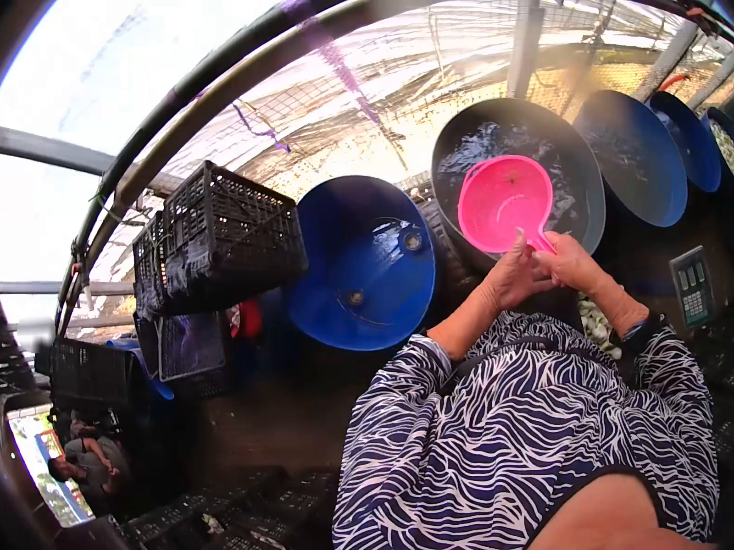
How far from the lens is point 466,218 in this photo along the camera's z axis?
21.16 inches

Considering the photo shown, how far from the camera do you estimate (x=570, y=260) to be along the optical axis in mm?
307

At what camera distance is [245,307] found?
4.026 ft

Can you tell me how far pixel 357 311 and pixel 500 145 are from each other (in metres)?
0.94

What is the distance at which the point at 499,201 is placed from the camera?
528 millimetres

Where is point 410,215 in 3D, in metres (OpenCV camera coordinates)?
(0.203, -0.278, 1.277)

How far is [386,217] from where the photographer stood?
4.245 feet

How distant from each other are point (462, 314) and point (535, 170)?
290 mm

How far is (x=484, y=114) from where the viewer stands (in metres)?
0.83

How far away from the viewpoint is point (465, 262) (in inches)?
46.76

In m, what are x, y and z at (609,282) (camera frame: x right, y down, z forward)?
(0.314, 0.011, 0.263)

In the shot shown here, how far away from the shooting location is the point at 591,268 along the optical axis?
0.28 meters

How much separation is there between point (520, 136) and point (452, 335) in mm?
857

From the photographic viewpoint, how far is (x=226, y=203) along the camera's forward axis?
0.65 m

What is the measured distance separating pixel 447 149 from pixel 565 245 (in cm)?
68.9

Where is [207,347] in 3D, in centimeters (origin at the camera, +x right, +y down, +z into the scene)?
(-69.9, 31.5, 105.4)

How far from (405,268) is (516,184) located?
0.78 meters
